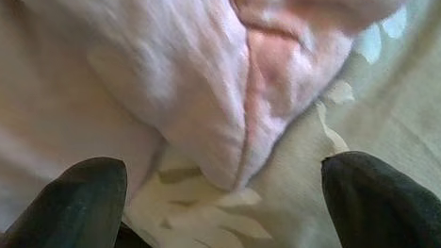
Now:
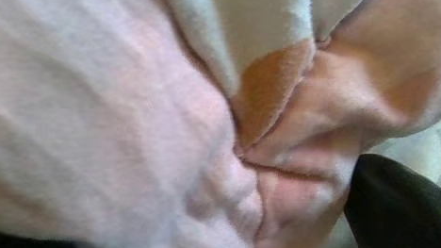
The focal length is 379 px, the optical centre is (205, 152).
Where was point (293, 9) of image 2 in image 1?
out of view
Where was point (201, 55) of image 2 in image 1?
out of view
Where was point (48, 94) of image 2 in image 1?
out of view
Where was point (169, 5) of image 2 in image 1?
out of view
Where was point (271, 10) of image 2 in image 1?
out of view
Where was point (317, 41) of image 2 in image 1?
out of view
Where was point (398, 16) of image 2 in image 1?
out of view
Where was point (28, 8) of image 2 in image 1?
out of view
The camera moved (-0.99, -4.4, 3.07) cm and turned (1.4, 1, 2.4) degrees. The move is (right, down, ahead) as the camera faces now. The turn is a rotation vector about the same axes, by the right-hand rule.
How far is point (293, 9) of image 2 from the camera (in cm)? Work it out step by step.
In image 1: out of view, so can't triangulate
Depth: about 6.5 cm
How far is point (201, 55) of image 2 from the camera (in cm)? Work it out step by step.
In image 1: out of view, so can't triangulate
Depth: about 6.5 cm
